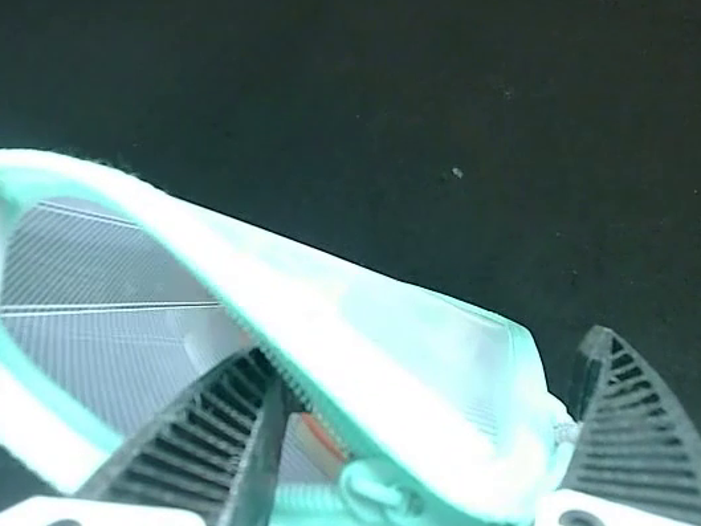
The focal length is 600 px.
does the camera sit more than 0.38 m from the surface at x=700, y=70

No.

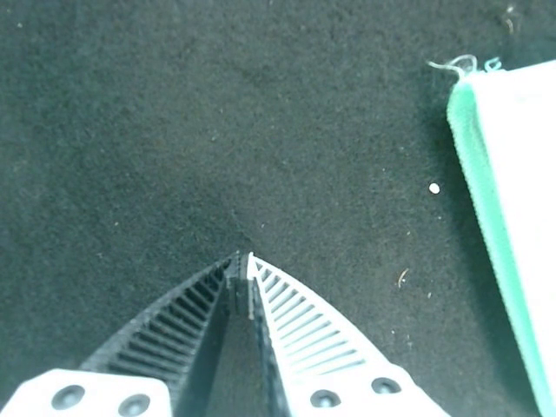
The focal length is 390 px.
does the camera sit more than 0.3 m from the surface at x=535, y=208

No.

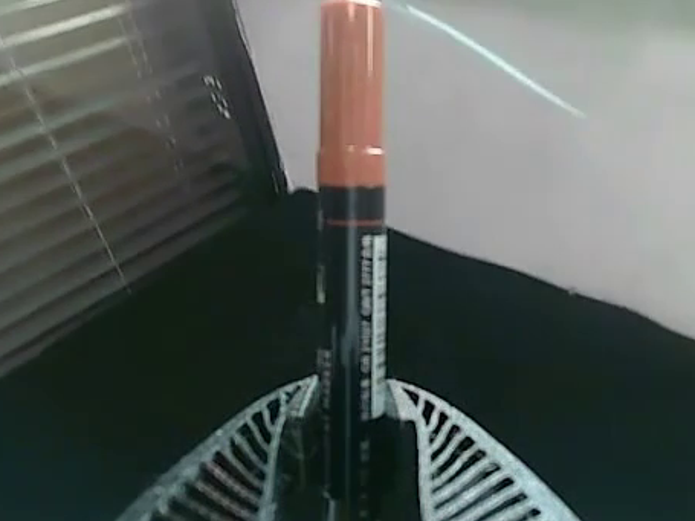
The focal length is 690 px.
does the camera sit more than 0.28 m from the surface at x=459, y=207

Yes.

